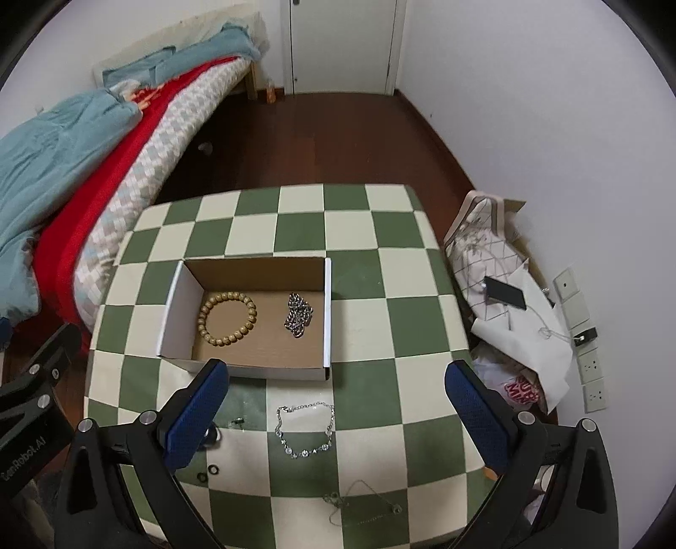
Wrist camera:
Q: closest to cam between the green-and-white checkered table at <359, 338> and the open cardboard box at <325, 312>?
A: The open cardboard box
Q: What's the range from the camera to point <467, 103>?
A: 90.1 cm
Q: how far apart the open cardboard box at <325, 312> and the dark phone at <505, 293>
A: 59.9 cm
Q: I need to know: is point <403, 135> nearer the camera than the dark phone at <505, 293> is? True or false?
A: False
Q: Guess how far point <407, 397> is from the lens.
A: 27.0 cm
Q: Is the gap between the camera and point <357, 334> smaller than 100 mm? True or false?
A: False
